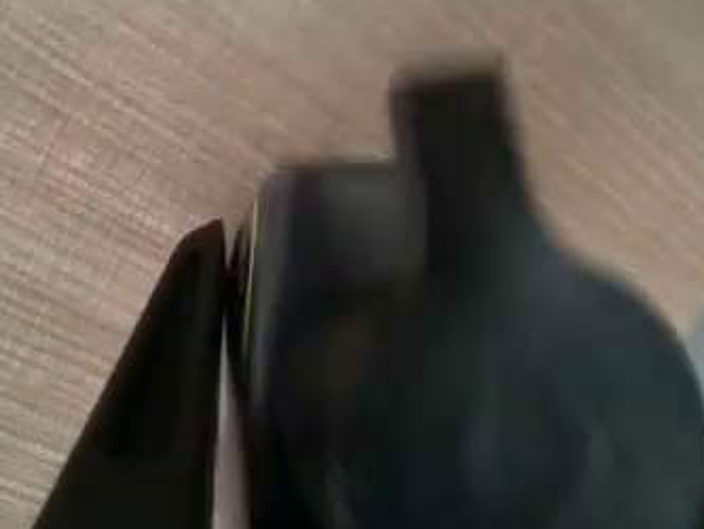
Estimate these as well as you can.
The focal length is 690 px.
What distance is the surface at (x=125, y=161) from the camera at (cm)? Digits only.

15.7

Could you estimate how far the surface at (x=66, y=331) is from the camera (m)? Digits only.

0.164

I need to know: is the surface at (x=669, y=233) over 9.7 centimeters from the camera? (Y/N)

Y.

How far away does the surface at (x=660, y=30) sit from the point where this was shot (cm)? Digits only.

19.2

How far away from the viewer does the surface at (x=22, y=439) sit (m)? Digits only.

0.169

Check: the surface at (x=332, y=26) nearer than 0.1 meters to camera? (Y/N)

N.

